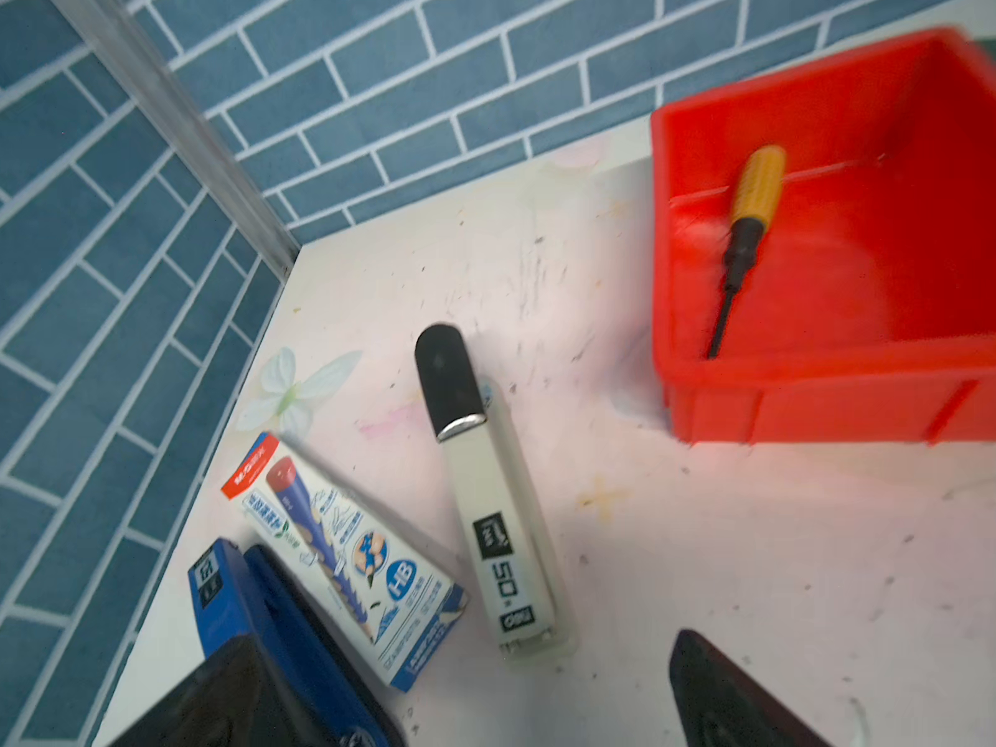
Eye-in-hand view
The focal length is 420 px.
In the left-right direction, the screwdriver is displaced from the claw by 0.168 metres to the right.
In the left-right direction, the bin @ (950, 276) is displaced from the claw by 0.228 metres to the right.
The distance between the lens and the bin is 0.194 metres.
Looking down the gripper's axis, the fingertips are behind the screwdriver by 0.193 metres.
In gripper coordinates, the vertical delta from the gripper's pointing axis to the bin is 0.046 metres up.
